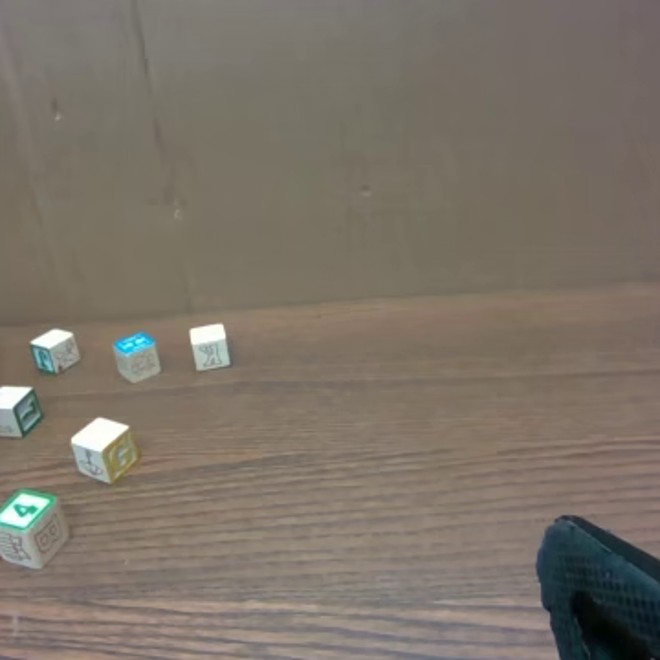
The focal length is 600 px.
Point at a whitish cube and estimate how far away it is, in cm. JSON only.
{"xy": [105, 450], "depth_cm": 39.4}
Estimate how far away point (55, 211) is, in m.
0.627
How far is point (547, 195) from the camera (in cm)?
56.4
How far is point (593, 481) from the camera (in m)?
0.351
